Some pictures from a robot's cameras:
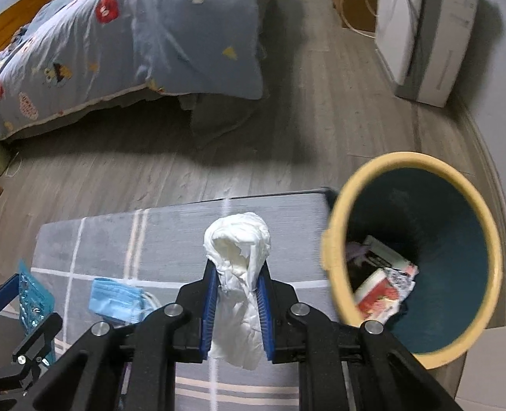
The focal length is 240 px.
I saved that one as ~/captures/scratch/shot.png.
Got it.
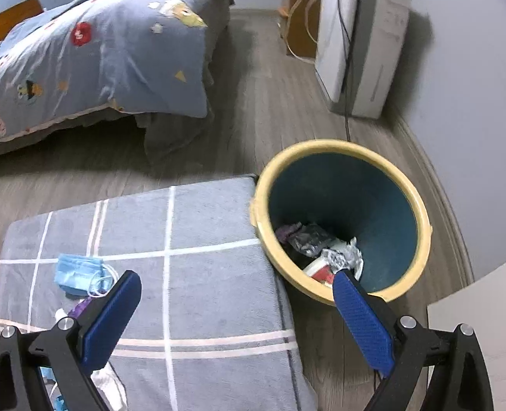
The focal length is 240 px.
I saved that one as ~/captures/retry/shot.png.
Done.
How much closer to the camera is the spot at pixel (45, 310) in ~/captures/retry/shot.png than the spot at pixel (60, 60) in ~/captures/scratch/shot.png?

21.2 cm.

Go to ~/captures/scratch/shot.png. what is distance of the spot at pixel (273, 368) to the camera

Approximately 20.5 cm.

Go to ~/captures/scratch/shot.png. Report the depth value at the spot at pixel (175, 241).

Approximately 28.9 cm.

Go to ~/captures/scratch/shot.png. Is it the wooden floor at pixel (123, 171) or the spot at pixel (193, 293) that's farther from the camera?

The wooden floor at pixel (123, 171).

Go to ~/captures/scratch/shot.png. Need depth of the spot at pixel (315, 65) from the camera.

Approximately 80.0 cm.

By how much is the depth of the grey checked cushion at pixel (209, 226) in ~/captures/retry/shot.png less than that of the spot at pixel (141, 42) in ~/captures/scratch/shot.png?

8.1 cm.

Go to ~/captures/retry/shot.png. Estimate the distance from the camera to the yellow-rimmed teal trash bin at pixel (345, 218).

Approximately 47.5 cm.

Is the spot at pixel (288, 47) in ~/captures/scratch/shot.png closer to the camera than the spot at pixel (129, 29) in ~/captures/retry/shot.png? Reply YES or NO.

NO.

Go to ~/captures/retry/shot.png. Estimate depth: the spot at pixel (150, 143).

Approximately 69.2 cm.

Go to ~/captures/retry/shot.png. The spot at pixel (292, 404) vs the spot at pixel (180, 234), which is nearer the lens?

The spot at pixel (292, 404).

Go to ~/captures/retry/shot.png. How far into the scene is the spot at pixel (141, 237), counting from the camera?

Approximately 30.4 cm.

